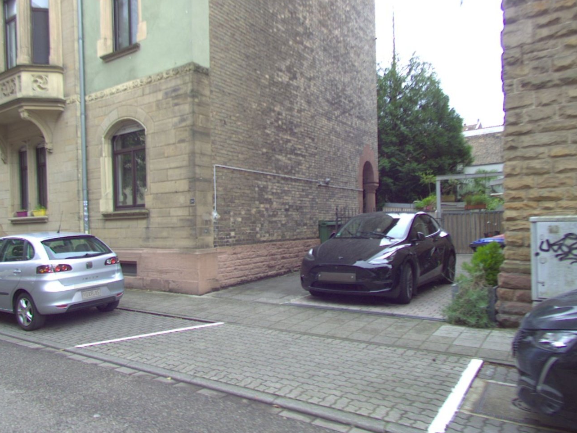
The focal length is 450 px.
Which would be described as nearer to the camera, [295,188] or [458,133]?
[295,188]

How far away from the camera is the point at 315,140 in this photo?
13.5m

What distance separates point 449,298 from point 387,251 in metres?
1.42

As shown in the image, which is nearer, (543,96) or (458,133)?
(543,96)

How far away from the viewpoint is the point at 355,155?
57.3 feet

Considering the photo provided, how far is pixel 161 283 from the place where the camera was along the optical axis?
931 centimetres

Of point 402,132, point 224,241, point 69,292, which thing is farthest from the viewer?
point 402,132

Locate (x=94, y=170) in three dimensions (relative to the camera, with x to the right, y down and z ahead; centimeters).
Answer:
(-474, -110, 1060)

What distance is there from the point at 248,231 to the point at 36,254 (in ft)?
16.1

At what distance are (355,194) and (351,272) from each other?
10184 mm

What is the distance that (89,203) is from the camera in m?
10.8

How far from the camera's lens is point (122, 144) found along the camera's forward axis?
36.1 feet

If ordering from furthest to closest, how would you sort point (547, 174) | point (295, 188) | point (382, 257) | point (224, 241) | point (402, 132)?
1. point (402, 132)
2. point (295, 188)
3. point (224, 241)
4. point (382, 257)
5. point (547, 174)

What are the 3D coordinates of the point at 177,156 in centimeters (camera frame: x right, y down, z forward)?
(-231, -120, 918)

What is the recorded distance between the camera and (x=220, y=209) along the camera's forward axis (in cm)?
954

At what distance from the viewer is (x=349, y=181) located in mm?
16895

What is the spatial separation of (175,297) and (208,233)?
1457mm

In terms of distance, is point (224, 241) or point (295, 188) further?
point (295, 188)

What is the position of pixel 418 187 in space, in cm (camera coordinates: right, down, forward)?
(705, -153, 2529)

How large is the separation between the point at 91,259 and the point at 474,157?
2554cm

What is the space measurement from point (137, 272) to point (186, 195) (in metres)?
2.19

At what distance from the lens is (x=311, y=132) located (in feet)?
43.5

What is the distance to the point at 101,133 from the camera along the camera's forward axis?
10490 mm
